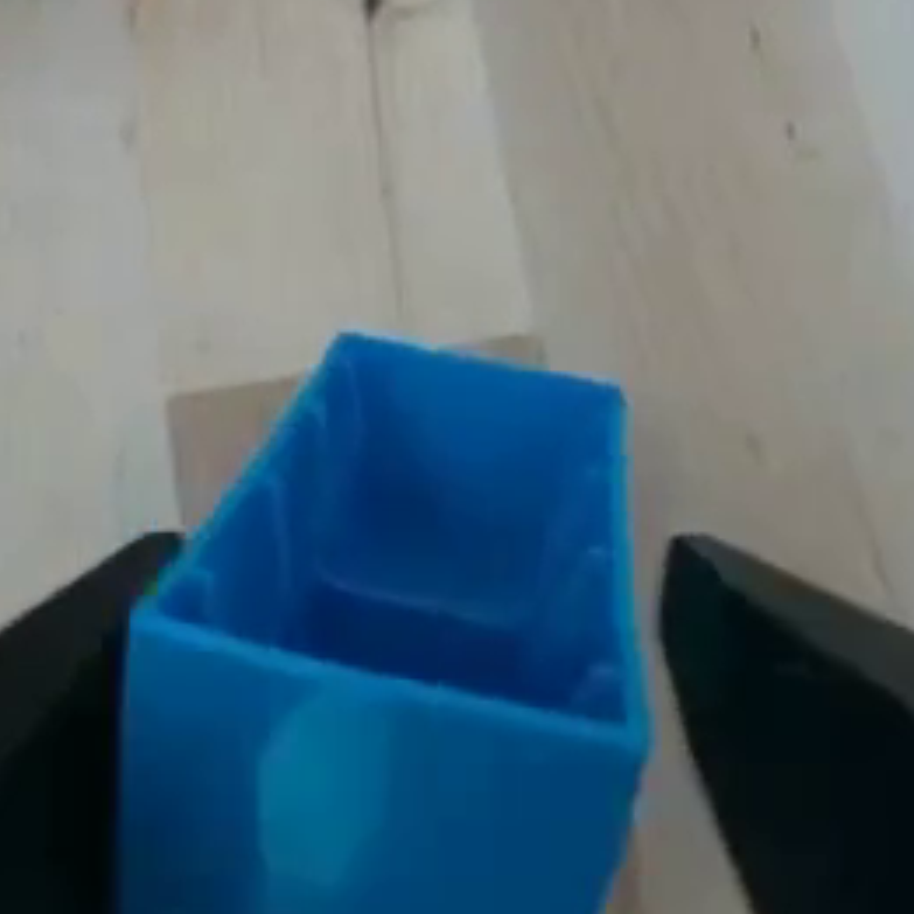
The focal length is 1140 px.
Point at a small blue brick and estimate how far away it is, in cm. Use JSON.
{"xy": [471, 471], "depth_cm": 11.6}
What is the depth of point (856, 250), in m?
0.136
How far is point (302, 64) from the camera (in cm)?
15.1
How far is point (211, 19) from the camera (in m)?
0.154
